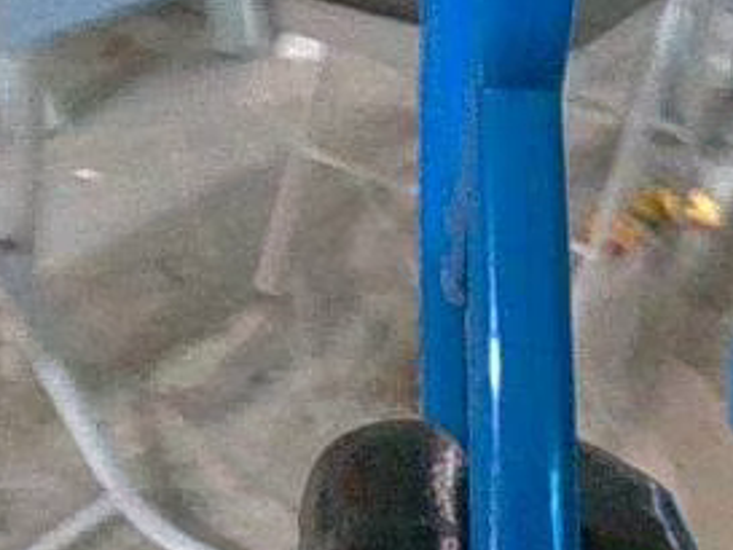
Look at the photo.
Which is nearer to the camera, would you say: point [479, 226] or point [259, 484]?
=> point [479, 226]
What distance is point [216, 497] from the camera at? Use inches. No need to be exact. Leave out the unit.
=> 44
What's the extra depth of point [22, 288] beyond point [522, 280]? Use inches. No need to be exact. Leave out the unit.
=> 32
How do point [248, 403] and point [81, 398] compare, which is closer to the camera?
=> point [81, 398]
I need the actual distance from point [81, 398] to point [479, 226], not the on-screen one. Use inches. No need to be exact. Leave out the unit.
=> 35
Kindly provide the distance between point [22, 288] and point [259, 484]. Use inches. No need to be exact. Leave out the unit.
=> 14
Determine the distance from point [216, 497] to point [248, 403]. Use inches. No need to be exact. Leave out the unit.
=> 6
